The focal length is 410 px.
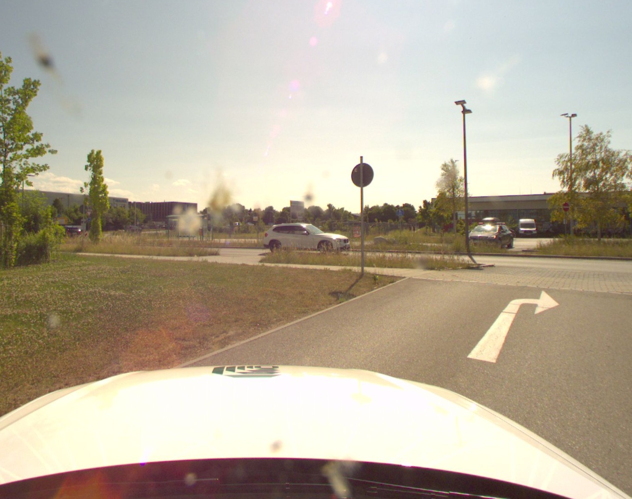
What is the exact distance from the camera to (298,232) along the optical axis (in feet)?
67.7

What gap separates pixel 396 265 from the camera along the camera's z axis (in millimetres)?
13777

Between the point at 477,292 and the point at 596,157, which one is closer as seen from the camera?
the point at 477,292

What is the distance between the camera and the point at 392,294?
808 centimetres

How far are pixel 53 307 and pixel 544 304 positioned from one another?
7801 millimetres

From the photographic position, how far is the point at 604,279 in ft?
37.8

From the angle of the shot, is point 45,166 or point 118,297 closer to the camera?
point 118,297

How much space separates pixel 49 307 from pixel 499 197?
73373 mm

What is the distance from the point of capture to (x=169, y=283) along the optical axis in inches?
325

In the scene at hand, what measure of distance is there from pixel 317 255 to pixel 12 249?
33.3ft

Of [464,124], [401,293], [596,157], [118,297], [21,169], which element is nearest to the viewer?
[118,297]

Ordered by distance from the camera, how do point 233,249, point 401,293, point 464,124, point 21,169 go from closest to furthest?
point 401,293 < point 21,169 < point 464,124 < point 233,249

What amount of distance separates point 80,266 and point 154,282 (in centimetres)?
426

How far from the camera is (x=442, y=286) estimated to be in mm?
9106

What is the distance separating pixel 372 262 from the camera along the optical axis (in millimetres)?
14288

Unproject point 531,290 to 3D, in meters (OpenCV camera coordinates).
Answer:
(3.91, 0.71, 8.74)

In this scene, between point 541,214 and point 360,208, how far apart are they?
234 feet

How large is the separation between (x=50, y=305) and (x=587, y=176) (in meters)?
34.1

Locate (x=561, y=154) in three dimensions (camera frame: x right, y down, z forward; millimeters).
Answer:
(16478, -6675, 31630)

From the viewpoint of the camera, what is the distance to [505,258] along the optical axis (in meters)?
18.4

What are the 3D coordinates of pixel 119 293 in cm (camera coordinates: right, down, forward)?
(-357, 80, 694)

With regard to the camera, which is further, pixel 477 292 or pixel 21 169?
pixel 21 169

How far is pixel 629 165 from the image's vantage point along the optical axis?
2975cm
